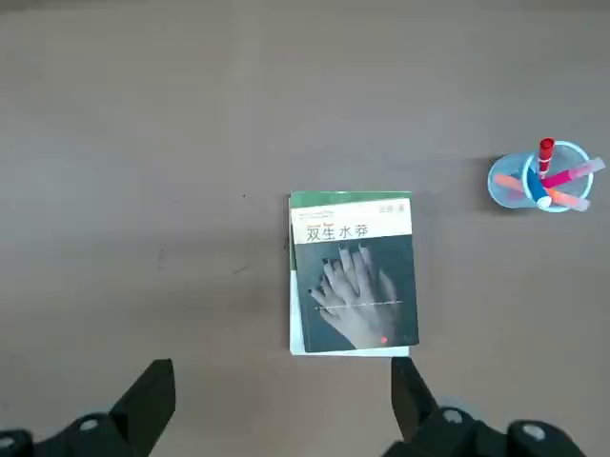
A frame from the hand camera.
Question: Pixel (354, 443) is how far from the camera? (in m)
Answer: 0.591 metres

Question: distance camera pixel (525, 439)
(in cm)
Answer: 8.7 centimetres

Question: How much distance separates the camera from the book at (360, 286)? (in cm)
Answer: 52.3 centimetres

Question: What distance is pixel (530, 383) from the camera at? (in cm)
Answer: 58.2 centimetres

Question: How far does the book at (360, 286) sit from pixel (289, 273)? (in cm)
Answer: 11.7 centimetres

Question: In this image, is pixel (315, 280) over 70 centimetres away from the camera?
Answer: no

